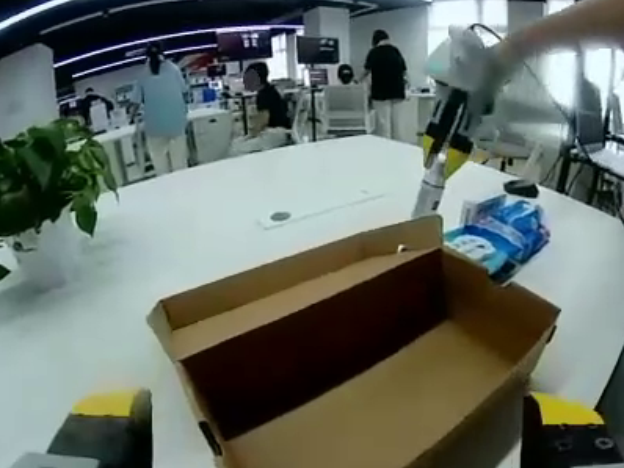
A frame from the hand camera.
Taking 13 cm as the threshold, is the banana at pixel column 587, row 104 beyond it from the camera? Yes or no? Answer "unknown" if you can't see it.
unknown
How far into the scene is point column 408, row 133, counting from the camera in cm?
About 392 cm.
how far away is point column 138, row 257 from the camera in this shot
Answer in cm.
About 55 cm.
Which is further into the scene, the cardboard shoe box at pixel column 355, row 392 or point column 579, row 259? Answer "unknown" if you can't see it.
Point column 579, row 259.
